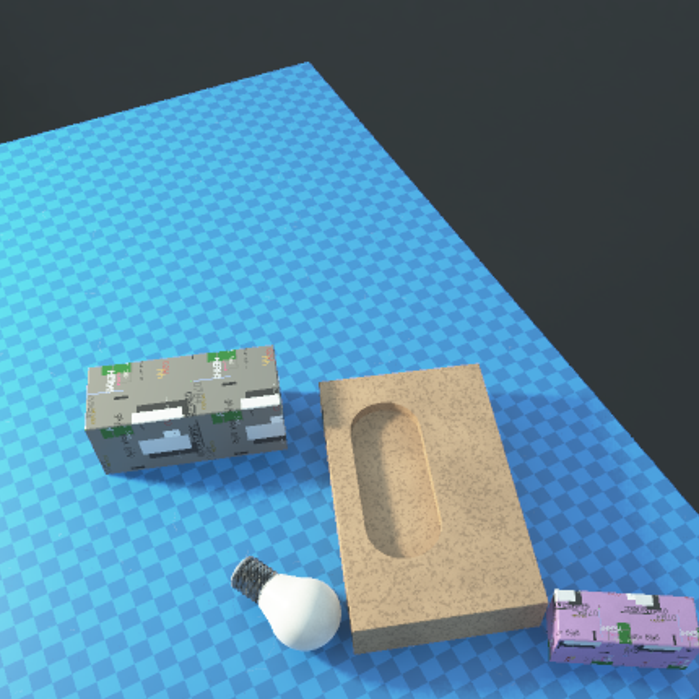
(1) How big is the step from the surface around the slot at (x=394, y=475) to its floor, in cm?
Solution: 1.0
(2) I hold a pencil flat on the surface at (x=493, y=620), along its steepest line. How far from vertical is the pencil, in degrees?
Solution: 0
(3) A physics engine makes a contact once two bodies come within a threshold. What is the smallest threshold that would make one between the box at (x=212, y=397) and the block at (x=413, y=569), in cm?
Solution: 3.0
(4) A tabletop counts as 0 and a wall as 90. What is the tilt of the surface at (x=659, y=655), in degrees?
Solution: 90
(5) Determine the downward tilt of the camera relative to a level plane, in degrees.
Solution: 49
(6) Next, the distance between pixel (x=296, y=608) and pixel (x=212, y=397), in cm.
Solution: 17.6
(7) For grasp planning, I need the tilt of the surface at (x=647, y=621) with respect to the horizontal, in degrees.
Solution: 0
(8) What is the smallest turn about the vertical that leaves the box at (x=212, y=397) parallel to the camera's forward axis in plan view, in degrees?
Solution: 84
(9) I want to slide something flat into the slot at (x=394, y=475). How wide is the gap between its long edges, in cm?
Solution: 5.4
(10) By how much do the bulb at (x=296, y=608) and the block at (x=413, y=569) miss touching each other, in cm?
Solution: 0.5
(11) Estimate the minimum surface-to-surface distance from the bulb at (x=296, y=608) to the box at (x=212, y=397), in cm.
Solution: 10.3
